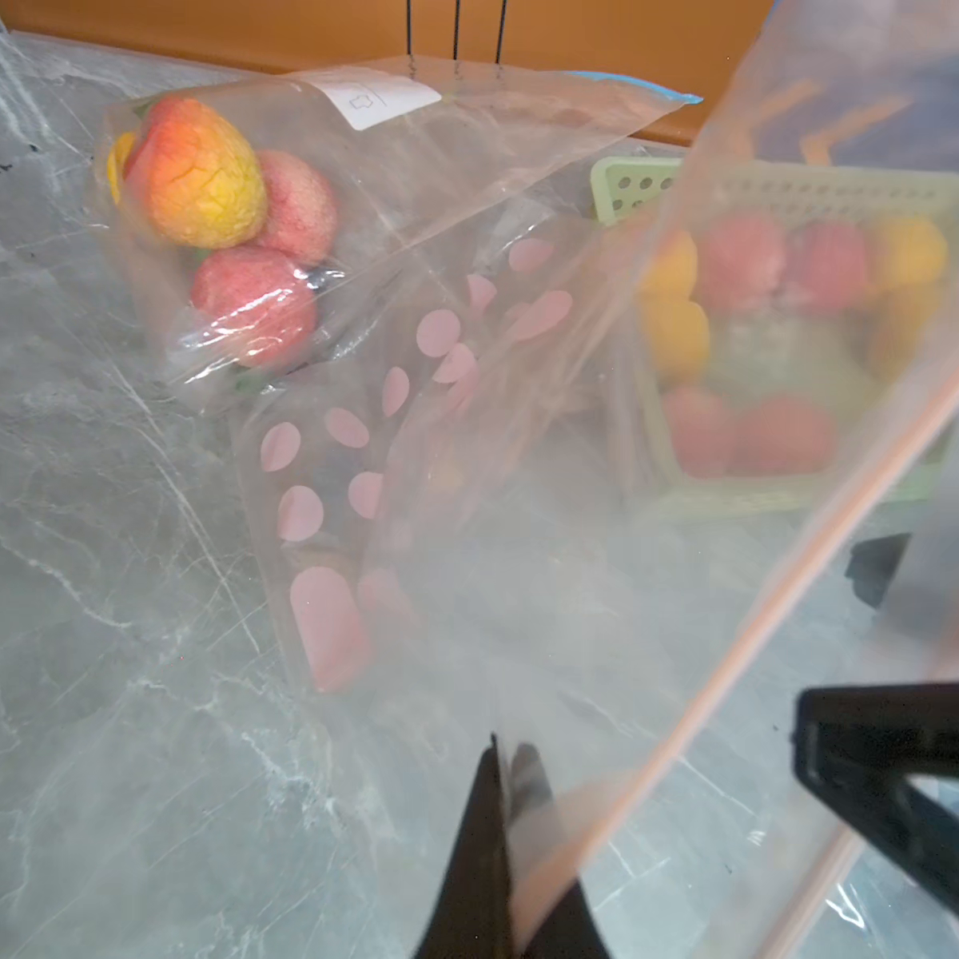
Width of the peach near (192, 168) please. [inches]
2.3

